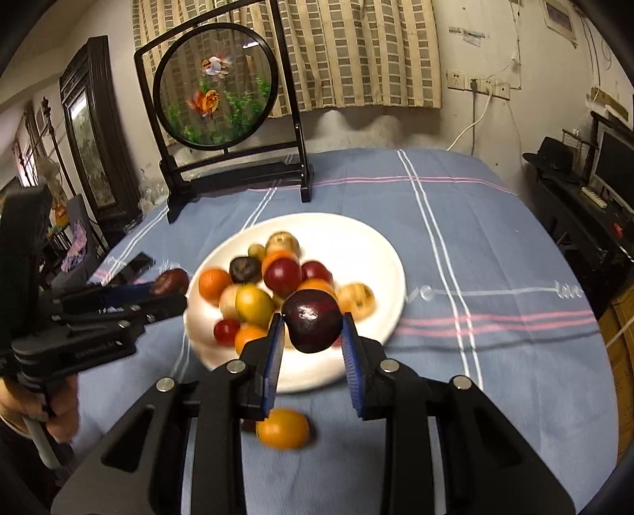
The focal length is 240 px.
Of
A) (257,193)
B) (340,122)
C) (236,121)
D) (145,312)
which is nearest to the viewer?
(145,312)

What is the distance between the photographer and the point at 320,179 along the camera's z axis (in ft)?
1.710

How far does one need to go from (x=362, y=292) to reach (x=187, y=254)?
31.2 centimetres

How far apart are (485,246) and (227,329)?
0.340 m

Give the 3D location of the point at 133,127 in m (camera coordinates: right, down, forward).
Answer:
(-1.160, -0.846, 1.076)

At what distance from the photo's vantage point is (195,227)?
1.474 feet

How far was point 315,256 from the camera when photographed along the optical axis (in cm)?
32.6

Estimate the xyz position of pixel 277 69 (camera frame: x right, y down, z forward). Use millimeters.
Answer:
(-69, -360, 356)

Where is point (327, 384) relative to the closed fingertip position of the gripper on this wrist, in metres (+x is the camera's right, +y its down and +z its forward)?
(0.011, 0.076, 0.068)

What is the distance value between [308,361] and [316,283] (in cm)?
7.5

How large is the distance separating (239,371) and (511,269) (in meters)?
0.326

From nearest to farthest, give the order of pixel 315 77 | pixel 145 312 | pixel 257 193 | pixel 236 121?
pixel 145 312 → pixel 236 121 → pixel 257 193 → pixel 315 77

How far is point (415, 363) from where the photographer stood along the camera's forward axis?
0.633 ft

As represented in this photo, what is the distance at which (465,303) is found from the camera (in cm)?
22.2

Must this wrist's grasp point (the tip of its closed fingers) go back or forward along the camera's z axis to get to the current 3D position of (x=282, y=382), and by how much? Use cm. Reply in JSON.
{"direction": "forward", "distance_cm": 5.6}

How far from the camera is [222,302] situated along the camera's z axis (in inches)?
10.00

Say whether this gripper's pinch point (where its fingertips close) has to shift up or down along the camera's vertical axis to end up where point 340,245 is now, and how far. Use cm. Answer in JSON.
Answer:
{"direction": "up", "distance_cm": 5.4}

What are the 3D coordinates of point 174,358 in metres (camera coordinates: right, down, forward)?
(-0.166, 0.119, 0.238)

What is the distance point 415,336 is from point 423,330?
0.038 ft

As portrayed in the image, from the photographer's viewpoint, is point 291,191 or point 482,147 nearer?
point 291,191

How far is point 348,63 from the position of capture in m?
0.720

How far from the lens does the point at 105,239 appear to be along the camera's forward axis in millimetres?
1473

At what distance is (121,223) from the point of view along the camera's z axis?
130.0cm

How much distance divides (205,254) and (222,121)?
0.952ft

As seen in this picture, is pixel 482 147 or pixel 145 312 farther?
pixel 482 147

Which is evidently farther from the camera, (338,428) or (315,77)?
(315,77)

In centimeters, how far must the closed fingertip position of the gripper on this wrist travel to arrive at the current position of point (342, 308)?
10.2
